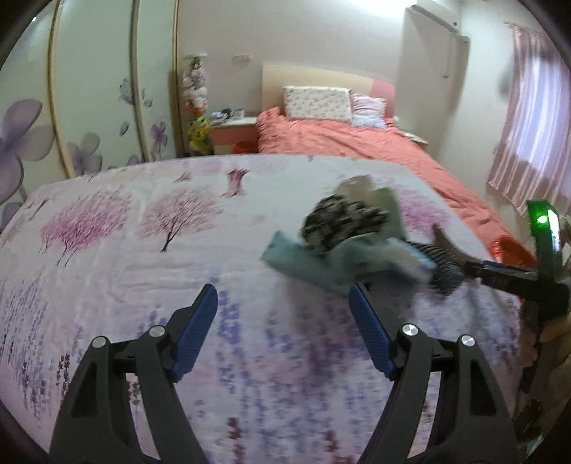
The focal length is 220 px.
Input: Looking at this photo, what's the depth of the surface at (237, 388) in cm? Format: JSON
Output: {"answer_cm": 13.1}
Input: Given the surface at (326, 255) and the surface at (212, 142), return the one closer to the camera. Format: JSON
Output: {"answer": "surface at (326, 255)"}
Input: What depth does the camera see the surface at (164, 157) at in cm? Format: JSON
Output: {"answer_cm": 163.2}
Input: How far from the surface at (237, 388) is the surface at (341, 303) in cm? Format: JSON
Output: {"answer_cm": 12.1}
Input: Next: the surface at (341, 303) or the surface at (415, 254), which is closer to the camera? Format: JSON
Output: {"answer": "surface at (415, 254)"}
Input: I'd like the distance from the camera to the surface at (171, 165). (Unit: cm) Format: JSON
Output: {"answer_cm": 40.3}
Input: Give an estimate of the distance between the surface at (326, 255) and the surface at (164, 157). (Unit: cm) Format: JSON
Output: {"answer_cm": 192.5}
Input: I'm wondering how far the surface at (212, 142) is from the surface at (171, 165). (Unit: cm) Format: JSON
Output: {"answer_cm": 170.6}
